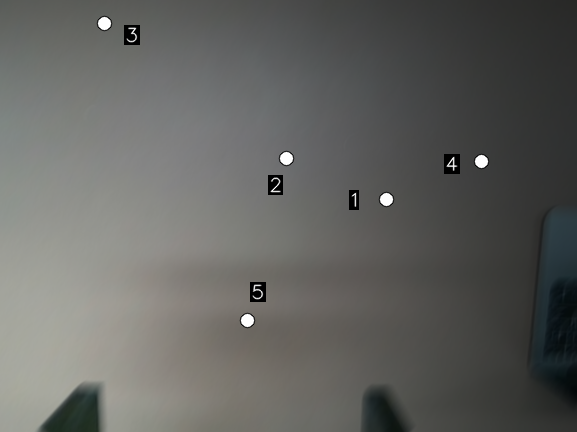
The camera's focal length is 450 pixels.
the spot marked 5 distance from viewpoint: 58.7 cm
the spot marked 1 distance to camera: 57.2 cm
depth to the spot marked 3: 54.2 cm
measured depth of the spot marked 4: 56.8 cm
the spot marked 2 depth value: 56.4 cm
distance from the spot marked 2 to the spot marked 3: 27.8 cm
